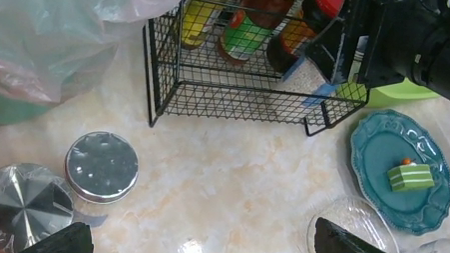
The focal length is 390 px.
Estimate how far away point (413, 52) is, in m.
0.326
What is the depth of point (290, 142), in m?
0.575
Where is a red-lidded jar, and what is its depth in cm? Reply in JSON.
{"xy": [323, 4], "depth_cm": 43.7}
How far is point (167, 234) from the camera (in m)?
0.467
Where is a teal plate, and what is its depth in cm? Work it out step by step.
Pixel: (387, 137)
Edge pixels: (363, 120), (440, 223)
Size in pixels = sqrt((440 - 363)**2 + (223 - 120)**2) = 129 px
Real size ~ 20.0 cm
Distance from the camera = focal length * real size / size in pixels = 390 * 20.0 / 129 = 60.5 cm
